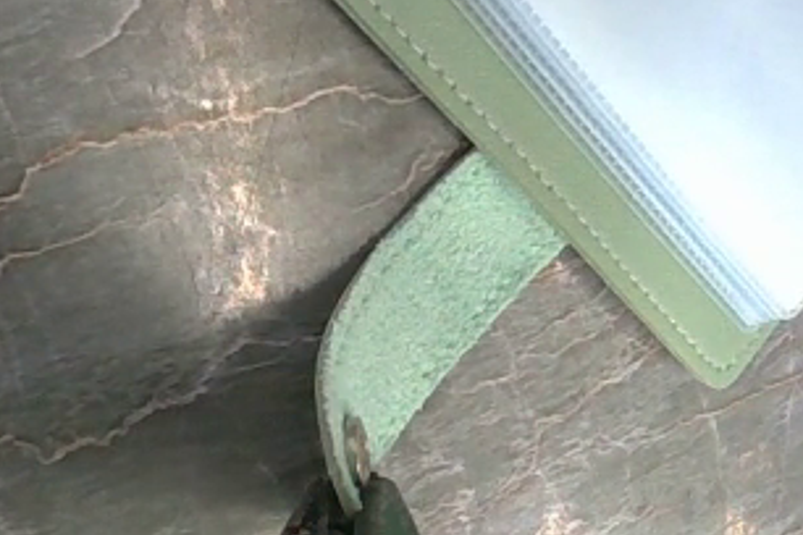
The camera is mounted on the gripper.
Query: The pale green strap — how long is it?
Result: Approximately 4.4 cm.
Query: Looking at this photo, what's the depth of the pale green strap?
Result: It's about 14.7 cm away.
